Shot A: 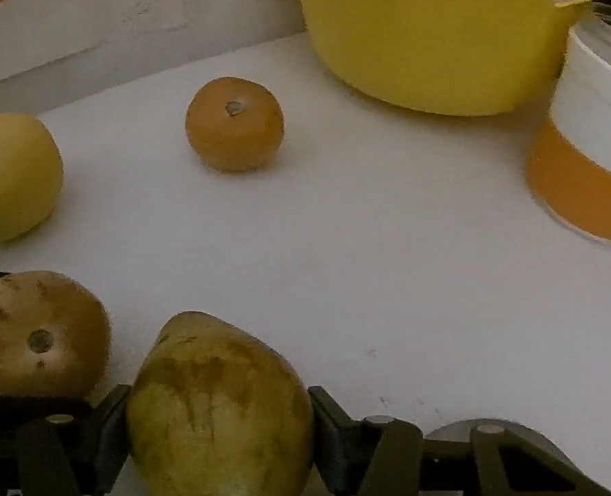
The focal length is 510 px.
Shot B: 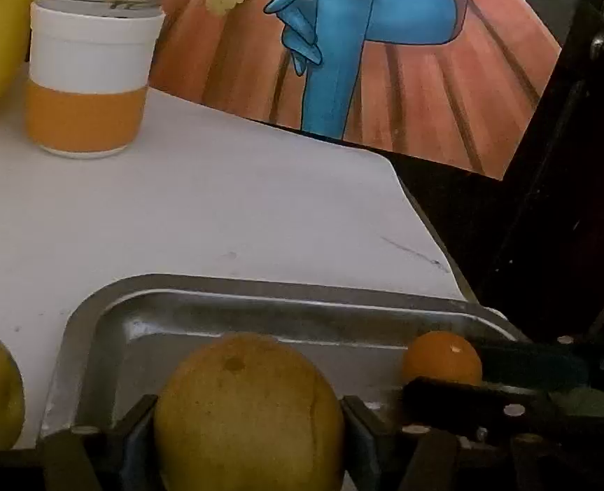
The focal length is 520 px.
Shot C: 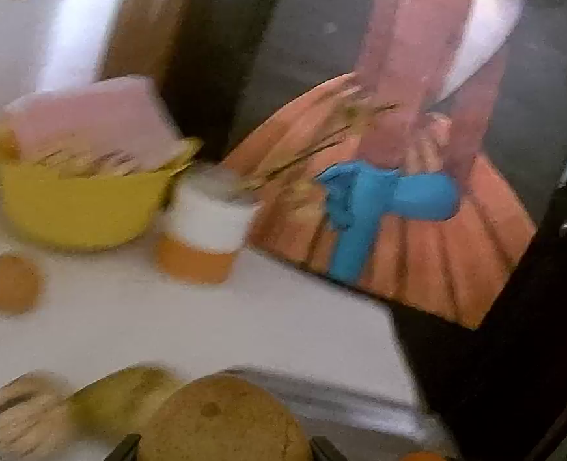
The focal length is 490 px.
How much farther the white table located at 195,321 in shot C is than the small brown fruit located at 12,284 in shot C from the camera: 9.9 cm.
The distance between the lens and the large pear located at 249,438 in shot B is 11.1 cm.
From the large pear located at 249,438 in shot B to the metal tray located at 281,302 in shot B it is 10.4 cm.
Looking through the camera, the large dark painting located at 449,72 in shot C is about 74.8 cm away.
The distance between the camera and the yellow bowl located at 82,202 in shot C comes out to 38.4 cm.
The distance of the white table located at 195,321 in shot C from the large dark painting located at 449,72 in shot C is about 60.3 cm.
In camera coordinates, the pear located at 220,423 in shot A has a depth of 9.9 cm.
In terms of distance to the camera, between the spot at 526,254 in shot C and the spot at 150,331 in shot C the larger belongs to the spot at 526,254 in shot C.
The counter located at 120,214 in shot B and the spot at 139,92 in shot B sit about 8.8 cm from each other.
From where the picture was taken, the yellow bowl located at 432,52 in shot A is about 24.1 cm away.
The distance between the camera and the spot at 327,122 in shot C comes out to 77.3 cm.
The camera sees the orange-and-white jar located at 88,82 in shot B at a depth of 26.8 cm.
